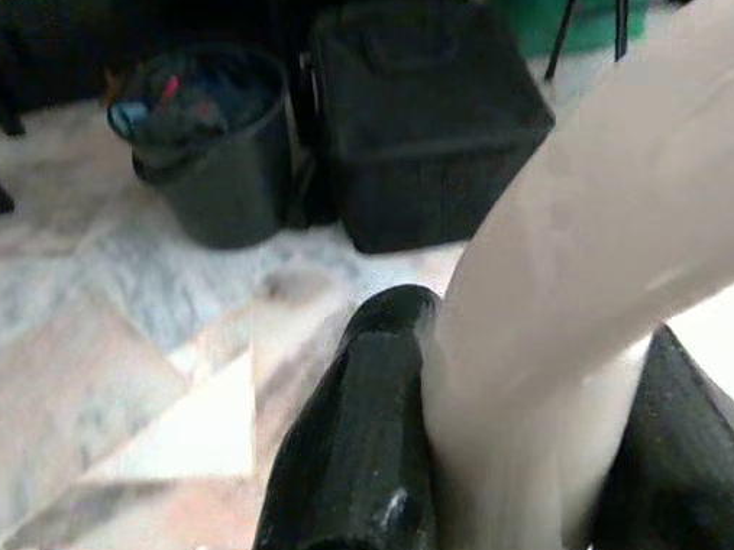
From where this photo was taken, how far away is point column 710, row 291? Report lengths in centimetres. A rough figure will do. 7 cm
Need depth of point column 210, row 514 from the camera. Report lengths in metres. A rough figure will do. 0.78 m
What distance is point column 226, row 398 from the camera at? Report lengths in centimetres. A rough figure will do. 88 cm
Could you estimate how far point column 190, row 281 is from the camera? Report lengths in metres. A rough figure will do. 1.01 m
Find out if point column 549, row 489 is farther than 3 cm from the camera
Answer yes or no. Yes
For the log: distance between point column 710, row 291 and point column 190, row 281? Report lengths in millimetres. 999 mm
